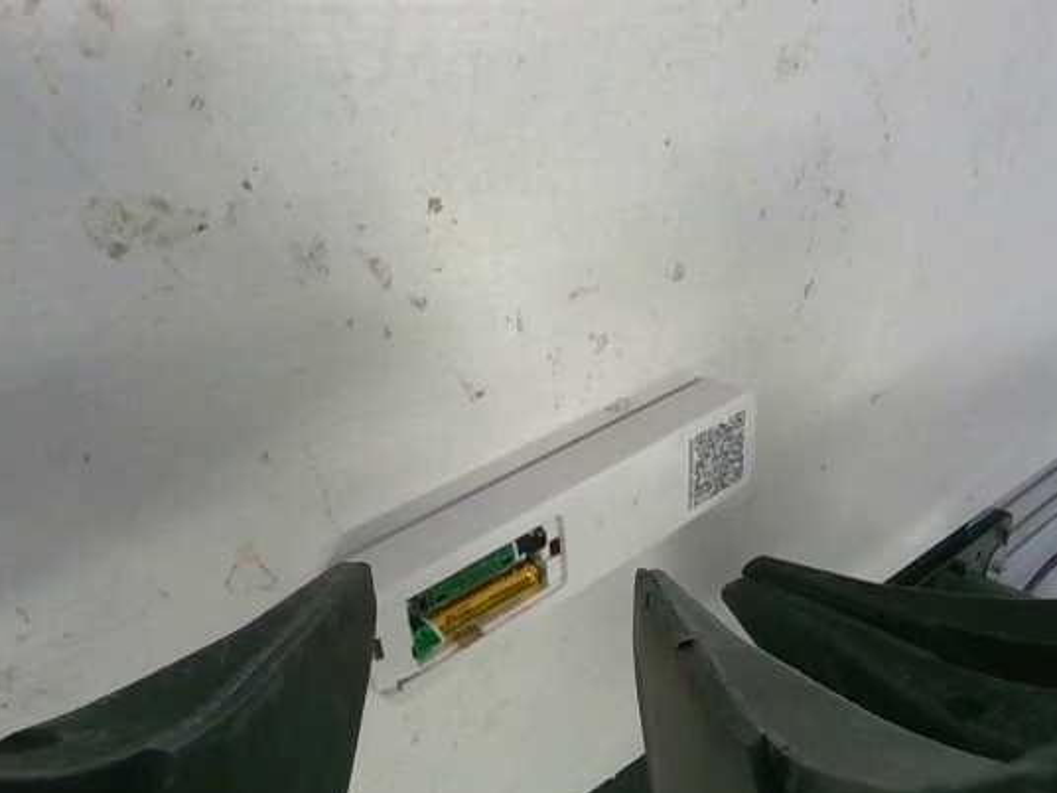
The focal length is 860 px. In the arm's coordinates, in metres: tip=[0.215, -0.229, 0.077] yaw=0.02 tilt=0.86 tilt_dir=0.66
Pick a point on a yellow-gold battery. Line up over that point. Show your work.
Yellow-gold battery: at (515, 582)
Going straight down, the gripper lands at: (304, 466)
Error right in the picture ≈ 0.048 m
Error up in the picture ≈ -0.042 m
Picture right, in the arm's axes = (cos(yaw), sin(yaw)) = (cos(0.02), sin(0.02)) = (1.000, 0.020)
Picture up, in the arm's axes = (-sin(yaw), cos(yaw)) = (-0.020, 1.000)
Move = error right × picture right + error up × picture up = 0.048 × (1.000, 0.020) + (-0.042) × (-0.020, 1.000) = (0.049, -0.041) m
Target = tip + move = (0.215, -0.229) + (0.049, -0.041) = (0.264, -0.270) m
Distance to move = √(0.049² + (-0.041)²) = 0.064 m
Lined up to begin with (within 0.02 m)? 0.064 ≥ 0.02, so no
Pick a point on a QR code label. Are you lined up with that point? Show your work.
QR code label: at (718, 444)
Going straight down, the gripper lands at: (304, 466)
Error right in the picture ≈ 0.131 m
Error up in the picture ≈ -0.023 m, ignoring height (the point only appears above the landing spot because of the viewpoint)
Picture right, in the arm's axes = (cos(yaw), sin(yaw)) = (cos(0.02), sin(0.02)) = (1.000, 0.020)
Picture up, in the arm's axes = (-sin(yaw), cos(yaw)) = (-0.020, 1.000)
Move = error right × picture right + error up × picture up = 0.131 × (1.000, 0.020) + (-0.023) × (-0.020, 1.000) = (0.131, -0.020) m
Target = tip + move = (0.215, -0.229) + (0.131, -0.020) = (0.346, -0.249) m
Distance to move = √(0.131² + (-0.020)²) = 0.133 m
Lined up (within 0.02 m)? 0.133 ≥ 0.02, so no
